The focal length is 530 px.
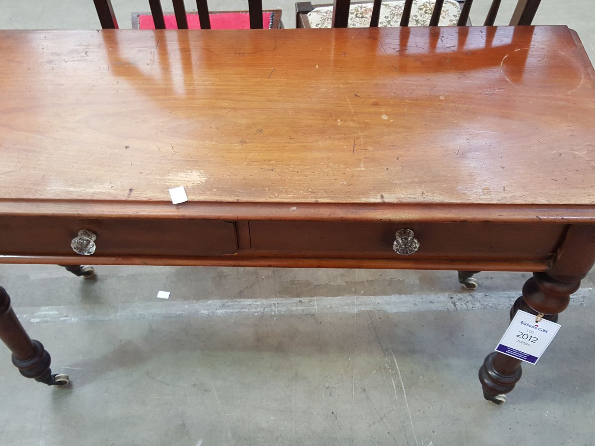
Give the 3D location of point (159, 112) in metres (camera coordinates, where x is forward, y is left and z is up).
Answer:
(0.94, 0.25, 0.20)

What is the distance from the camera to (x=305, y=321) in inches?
58.6

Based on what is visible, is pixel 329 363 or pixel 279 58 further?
pixel 329 363

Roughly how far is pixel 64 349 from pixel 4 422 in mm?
225

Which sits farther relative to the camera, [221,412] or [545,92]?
[221,412]

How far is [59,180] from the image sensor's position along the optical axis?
0.81m

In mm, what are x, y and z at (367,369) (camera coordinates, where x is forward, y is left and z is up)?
(1395, -180, -383)

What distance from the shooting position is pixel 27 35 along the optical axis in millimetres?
1089

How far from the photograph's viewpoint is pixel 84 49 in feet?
3.48

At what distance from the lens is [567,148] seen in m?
0.88

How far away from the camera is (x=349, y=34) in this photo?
1.12m

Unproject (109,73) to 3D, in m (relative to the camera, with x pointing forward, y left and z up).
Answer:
(1.01, 0.37, 0.29)

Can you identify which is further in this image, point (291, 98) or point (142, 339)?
point (142, 339)

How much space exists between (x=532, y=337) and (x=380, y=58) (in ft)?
2.04

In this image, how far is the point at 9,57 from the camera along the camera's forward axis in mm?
1029

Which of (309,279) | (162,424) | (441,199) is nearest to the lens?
(441,199)

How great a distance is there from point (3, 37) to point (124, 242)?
22.5 inches

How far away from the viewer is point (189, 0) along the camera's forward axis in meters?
2.47

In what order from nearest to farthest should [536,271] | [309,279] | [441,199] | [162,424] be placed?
[441,199]
[536,271]
[162,424]
[309,279]

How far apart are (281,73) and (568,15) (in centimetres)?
205

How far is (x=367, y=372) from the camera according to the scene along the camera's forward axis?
139cm

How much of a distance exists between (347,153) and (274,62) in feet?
0.98

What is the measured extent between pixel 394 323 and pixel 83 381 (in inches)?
33.6
